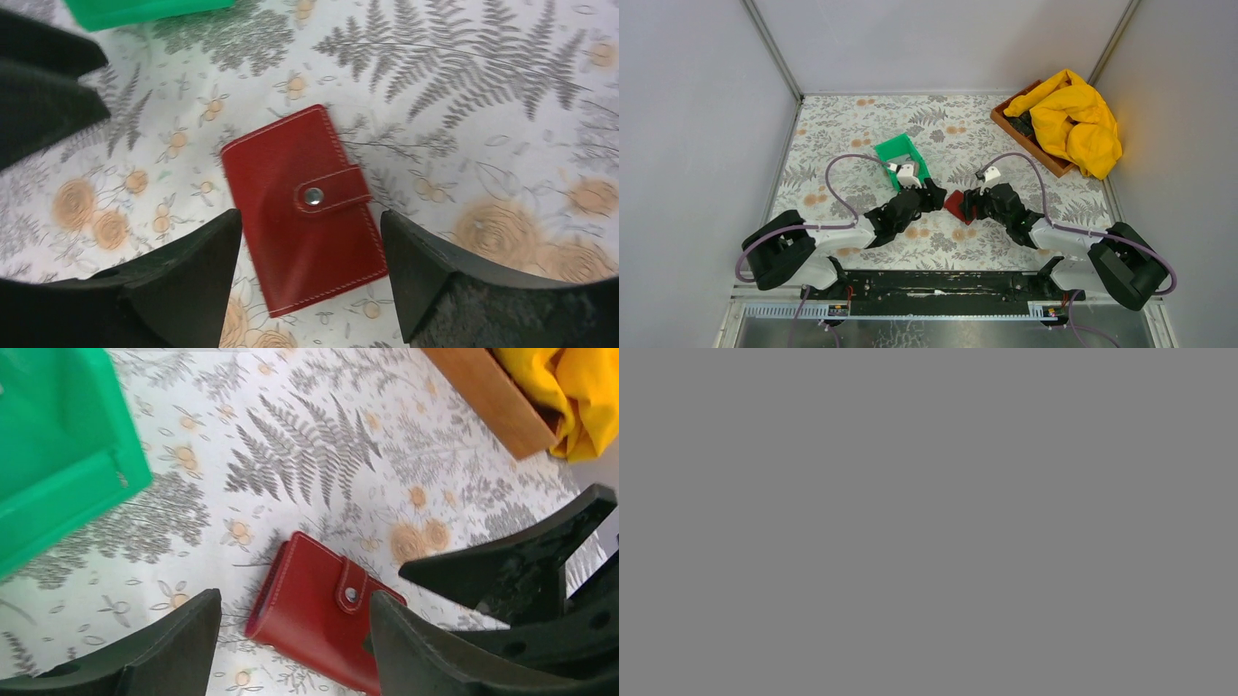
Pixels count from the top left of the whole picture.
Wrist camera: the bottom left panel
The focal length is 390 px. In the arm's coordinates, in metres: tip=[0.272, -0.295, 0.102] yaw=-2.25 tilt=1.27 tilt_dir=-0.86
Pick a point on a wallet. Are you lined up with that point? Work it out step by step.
Wallet: pixel (315, 610)
Where the gripper would land, going straight down: (214, 628)
Offset right in the image ≈ 0.055 m
Offset up in the image ≈ 0.013 m
Image right, in the arm's axes = (cos(yaw), sin(yaw)) = (cos(-2.25), sin(-2.25)) = (-0.628, -0.778)
Image up, in the arm's axes = (-sin(yaw), cos(yaw)) = (0.778, -0.628)
Move = offset right × image right + offset up × image up = 0.055 × (-0.628, -0.778) + 0.013 × (0.778, -0.628) = (-0.024, -0.051) m
Goal = tip + move = (0.272, -0.295) + (-0.024, -0.051) = (0.248, -0.346) m
Distance to move = √((-0.024)² + (-0.051)²) = 0.056 m
Lined up (within 0.02 m)? 0.056 ≥ 0.02, so no
